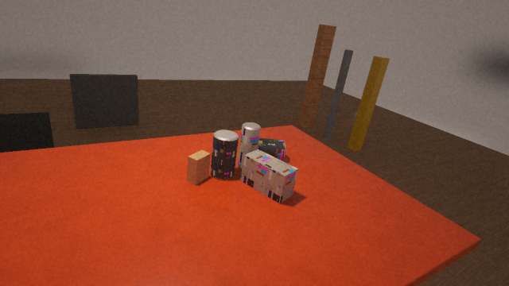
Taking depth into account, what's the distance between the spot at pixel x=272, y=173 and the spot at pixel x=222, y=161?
approx. 13.9 cm
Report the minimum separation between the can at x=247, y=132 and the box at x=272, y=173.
approx. 2.0 cm
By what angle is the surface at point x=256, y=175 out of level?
approx. 90°
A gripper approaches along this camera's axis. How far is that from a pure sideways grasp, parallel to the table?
approx. 24°
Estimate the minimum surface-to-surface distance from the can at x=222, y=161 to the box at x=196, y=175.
approx. 0.9 cm
